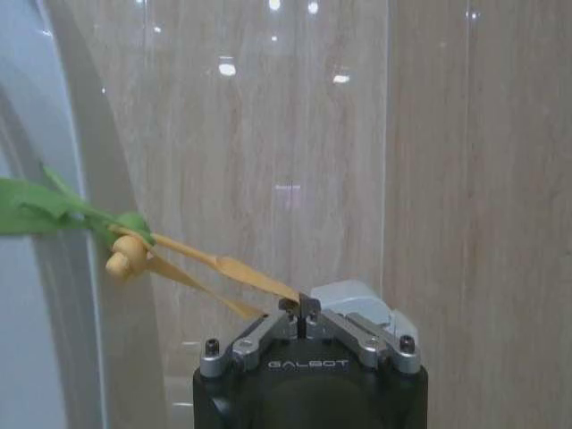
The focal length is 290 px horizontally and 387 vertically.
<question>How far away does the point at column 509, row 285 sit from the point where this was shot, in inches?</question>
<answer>about 10.1 inches</answer>
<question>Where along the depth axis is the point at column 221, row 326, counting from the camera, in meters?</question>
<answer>about 0.588 meters</answer>
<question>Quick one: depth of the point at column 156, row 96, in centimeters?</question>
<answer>about 57.2 centimeters</answer>
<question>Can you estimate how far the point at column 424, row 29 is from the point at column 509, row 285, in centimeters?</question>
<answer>about 31.5 centimeters</answer>
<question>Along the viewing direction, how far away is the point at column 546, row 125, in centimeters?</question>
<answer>about 22.7 centimeters</answer>
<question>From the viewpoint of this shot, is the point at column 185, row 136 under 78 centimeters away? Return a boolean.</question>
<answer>true</answer>
